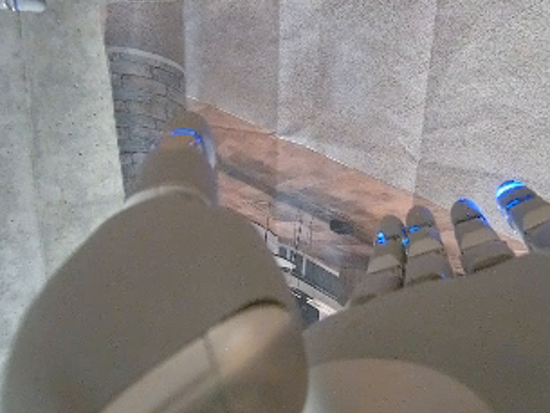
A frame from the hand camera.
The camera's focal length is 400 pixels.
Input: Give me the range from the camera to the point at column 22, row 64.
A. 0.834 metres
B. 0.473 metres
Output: A
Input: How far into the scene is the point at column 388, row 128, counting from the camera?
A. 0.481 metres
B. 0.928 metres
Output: A
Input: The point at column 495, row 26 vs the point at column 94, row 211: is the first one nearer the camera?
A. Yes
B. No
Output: A
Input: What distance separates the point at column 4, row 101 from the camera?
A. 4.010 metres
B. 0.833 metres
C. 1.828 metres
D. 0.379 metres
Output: B
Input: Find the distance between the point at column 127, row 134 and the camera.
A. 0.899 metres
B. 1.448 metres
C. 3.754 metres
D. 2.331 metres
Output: A
